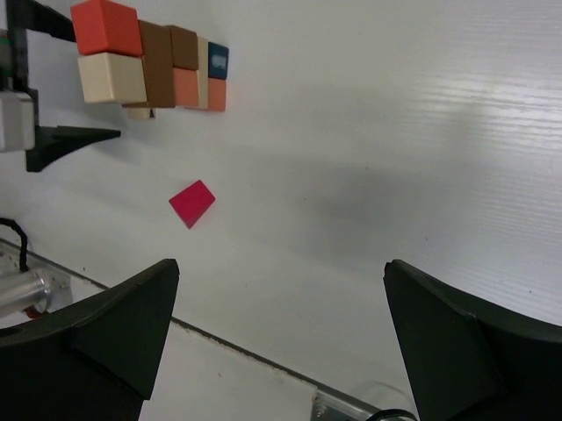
<question>Teleop check — nudging the hand 40 cm forward, would it still be short of the orange block near column 217, row 85?</question>
<answer>no</answer>
<question>Distance the end effector must still advance to come level with the pale wood block near column 111, row 78? Roughly is fine.</question>
<answer>13 cm</answer>
<question>Going 40 cm along the direction the fingers point: short of the red block near column 194, row 201 still?</question>
<answer>no</answer>
